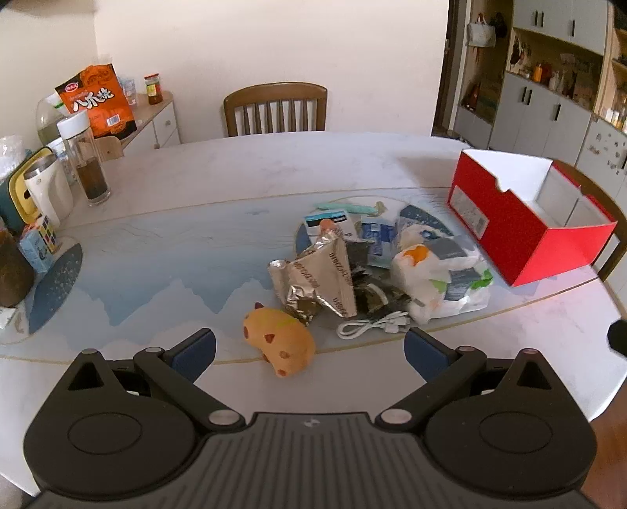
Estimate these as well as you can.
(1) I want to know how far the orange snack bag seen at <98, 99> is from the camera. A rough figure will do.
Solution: about 55 cm
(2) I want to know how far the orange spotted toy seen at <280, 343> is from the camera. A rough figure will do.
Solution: about 25 cm
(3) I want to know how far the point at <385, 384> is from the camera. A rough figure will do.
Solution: about 27 cm
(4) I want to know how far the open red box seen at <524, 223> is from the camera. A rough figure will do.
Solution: about 32 cm
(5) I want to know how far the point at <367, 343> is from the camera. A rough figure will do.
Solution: about 30 cm
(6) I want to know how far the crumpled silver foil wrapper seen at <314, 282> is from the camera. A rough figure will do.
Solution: about 31 cm
